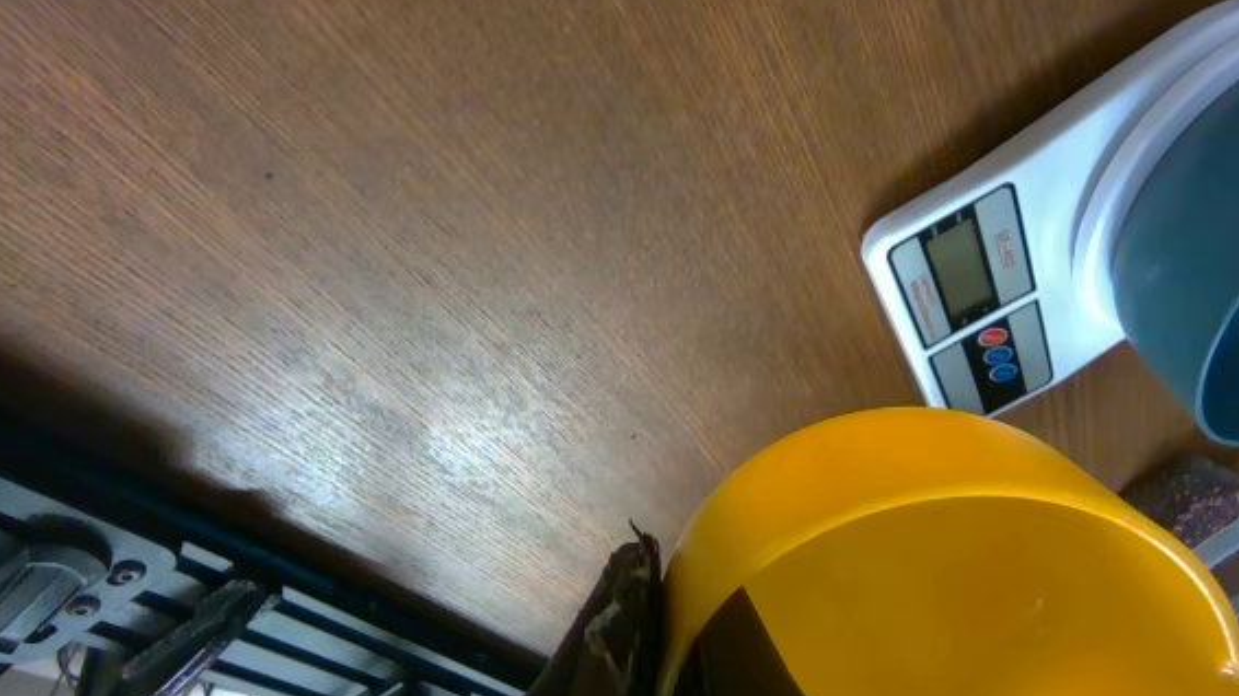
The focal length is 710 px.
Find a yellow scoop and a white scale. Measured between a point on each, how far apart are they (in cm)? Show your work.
Yellow scoop: pixel (973, 594), depth ~ 10.6 cm
White scale: pixel (986, 257), depth ~ 30.0 cm
Gap across the image ~ 11.0 cm
Depth gap = 30.0 - 10.6 = 19.4 cm
Straight-line distance = sqrt(gap across the image**2 + depth gap**2) = sqrt(11.0**2 + 19.4**2) = 22.3 cm
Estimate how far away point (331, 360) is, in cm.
24.5
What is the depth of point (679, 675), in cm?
7.2
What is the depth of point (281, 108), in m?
0.196
